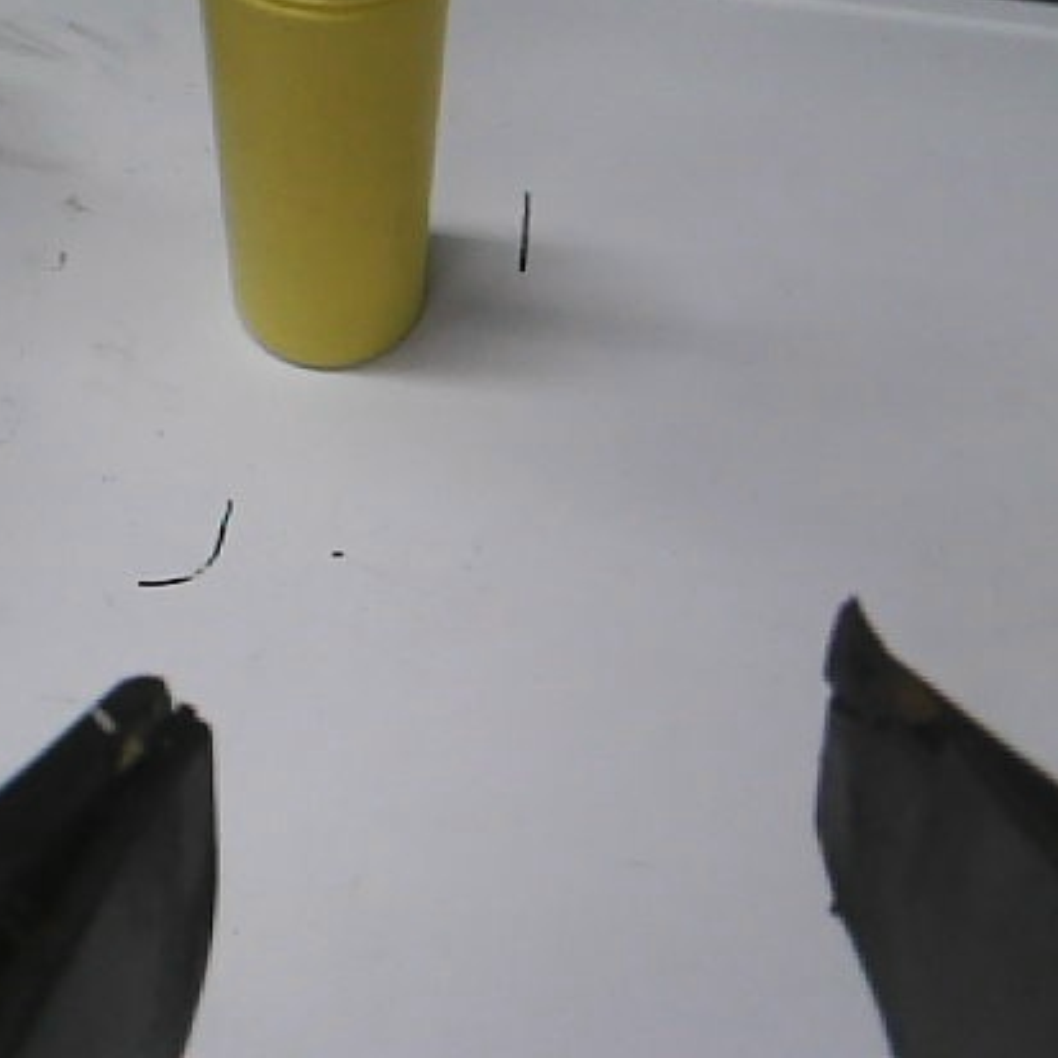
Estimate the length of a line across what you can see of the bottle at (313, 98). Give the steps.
Real size ≈ 5.8 cm
Opposite edges: (213, 98), (439, 98)
Apparent size = 439 - 213 = 226 px
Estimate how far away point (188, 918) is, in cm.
10.8
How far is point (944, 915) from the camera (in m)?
0.088
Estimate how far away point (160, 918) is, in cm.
10.1
